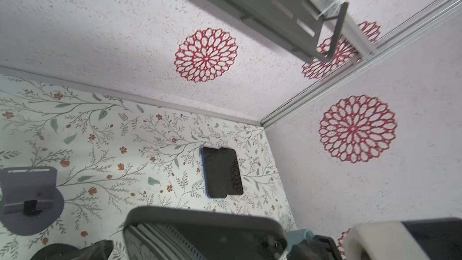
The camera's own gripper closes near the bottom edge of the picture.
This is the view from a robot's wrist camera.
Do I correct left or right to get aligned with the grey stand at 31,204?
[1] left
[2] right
1

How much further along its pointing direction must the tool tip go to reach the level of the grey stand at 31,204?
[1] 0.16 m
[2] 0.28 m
1

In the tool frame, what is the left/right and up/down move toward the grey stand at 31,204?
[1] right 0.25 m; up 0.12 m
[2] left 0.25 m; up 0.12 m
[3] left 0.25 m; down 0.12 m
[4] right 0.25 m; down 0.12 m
3

